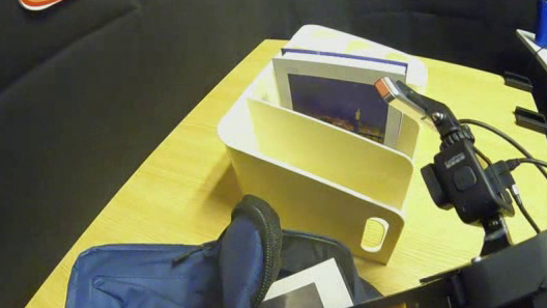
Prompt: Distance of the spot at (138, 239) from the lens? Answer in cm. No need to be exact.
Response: 49

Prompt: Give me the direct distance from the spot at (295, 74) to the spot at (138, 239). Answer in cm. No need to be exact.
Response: 38

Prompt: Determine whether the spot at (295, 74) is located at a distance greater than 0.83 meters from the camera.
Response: nope

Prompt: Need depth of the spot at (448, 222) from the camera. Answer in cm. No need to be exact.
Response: 47

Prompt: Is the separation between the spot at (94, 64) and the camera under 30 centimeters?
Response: nope

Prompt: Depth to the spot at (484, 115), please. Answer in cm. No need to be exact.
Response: 66

